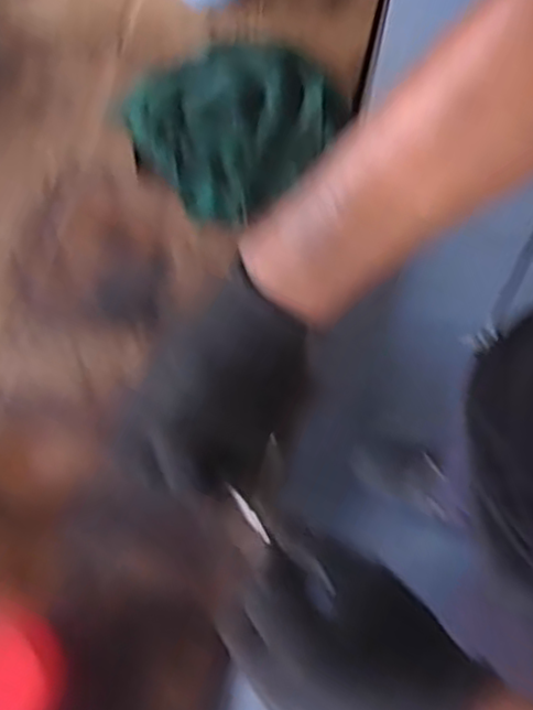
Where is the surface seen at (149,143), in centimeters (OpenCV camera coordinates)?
(-8.7, -15.7, 54.8)

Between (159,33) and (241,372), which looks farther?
(159,33)

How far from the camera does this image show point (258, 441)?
1.457 ft

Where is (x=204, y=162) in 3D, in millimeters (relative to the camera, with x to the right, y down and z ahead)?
(-46, -143, 548)

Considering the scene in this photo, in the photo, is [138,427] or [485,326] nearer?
[138,427]

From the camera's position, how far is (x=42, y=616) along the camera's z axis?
499mm

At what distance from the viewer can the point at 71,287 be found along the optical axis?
54.4 cm

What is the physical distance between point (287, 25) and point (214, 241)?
0.193 m

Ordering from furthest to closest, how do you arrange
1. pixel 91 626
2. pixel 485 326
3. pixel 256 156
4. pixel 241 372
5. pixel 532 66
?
pixel 485 326
pixel 256 156
pixel 91 626
pixel 241 372
pixel 532 66

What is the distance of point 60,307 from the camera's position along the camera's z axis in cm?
54.1

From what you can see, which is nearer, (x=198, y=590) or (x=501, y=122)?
(x=501, y=122)

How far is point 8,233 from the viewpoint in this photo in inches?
21.65

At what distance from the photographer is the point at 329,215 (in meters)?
0.380

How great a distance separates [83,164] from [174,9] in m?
0.152

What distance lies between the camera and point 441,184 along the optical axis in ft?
1.172

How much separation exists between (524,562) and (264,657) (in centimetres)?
23.1

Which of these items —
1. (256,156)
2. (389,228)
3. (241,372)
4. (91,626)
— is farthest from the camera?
(256,156)

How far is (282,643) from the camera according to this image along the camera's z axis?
406 mm

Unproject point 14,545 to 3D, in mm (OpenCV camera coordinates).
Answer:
(-165, 123, 508)

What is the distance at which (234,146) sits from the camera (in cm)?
54.9

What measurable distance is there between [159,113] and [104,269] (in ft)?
0.405

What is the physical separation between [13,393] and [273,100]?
0.283 metres

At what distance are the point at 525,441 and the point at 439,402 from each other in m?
0.773
